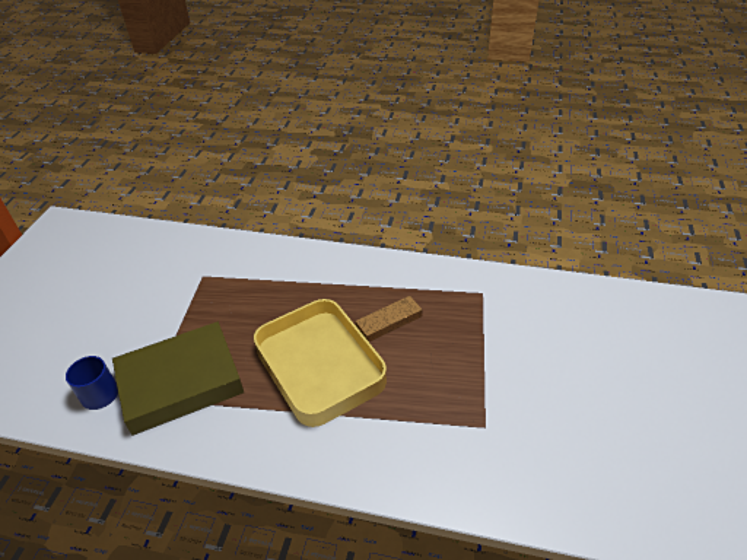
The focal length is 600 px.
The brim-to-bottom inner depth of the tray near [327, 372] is 0.035 m.
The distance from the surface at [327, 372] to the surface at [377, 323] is 0.133 m.
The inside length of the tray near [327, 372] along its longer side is 0.213 m.
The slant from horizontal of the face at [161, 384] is 0 degrees.
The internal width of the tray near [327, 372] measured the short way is 0.161 m.
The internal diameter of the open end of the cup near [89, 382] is 0.058 m.
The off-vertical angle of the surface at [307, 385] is 90 degrees.
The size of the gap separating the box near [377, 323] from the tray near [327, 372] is 0.012 m.
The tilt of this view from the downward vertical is 45 degrees.
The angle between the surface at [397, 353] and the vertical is 90 degrees.
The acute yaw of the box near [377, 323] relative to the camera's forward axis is 61 degrees.
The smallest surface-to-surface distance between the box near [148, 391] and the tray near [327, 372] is 0.046 m.
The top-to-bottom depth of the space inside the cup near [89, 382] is 0.064 m.
